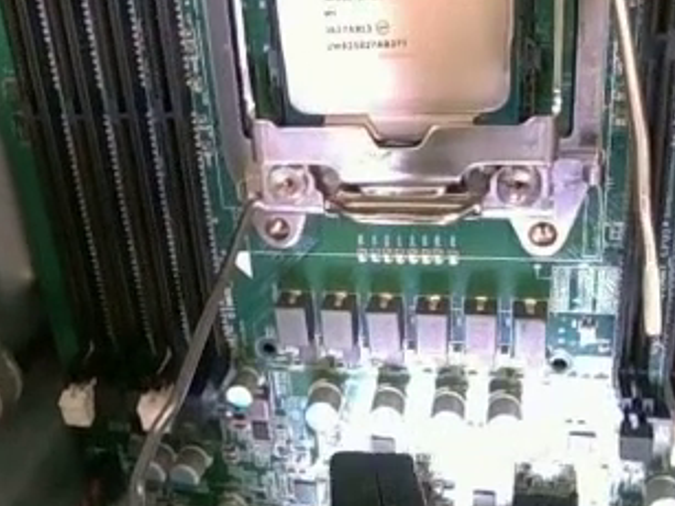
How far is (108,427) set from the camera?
0.23 m

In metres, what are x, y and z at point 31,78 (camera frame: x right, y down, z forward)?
(-0.066, -0.038, 0.183)

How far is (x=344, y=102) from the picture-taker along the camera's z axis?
16.8 cm

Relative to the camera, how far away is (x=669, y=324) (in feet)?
0.59

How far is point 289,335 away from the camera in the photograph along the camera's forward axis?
0.644 feet

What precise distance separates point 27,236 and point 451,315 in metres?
0.10

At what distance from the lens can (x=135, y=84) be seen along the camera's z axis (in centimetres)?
18.0

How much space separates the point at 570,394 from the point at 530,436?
15 millimetres

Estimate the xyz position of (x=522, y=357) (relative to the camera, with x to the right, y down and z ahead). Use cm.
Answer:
(3.9, 2.2, 18.7)

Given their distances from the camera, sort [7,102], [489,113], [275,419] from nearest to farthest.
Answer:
[489,113]
[7,102]
[275,419]

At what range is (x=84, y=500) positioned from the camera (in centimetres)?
23.4

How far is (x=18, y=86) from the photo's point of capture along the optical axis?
0.19 meters

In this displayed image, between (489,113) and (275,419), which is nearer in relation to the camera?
(489,113)

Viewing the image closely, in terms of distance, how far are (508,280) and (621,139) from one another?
1.51 inches

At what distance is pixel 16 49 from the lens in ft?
0.59

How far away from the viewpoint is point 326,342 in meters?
0.20

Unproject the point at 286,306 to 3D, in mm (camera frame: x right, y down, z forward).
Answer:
(-11, 12, 193)

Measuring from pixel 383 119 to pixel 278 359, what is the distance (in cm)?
6.9

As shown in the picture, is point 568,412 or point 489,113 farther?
point 568,412

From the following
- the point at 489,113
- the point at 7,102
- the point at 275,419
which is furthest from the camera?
the point at 275,419

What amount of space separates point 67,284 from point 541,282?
0.11 meters

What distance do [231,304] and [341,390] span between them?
1.32 inches

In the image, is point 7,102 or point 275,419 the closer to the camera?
point 7,102
